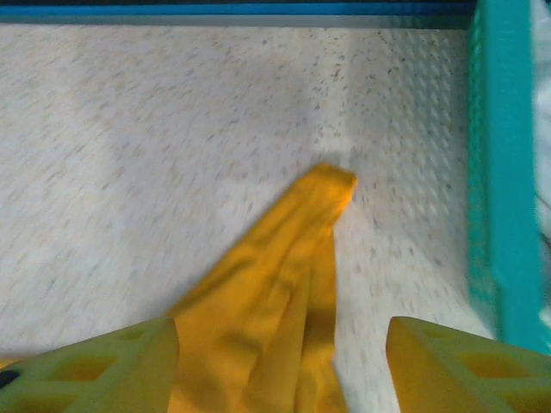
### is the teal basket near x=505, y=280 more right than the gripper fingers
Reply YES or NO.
YES

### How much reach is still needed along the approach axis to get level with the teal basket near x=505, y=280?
19 millimetres ahead.

